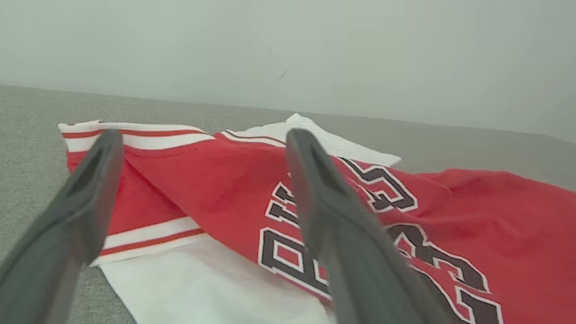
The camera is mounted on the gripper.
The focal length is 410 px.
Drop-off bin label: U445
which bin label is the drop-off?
U445
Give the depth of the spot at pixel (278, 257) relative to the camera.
It's 9.2 in away.
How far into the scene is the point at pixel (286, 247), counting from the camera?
About 9.4 in from the camera.
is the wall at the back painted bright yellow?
No, it's pale grey.
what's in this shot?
A red jersey with white trim and block lettering lies crumpled with white fabric on a grey surface, seen between two dark gripper fingers.
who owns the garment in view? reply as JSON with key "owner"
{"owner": "can't tell from the photo"}
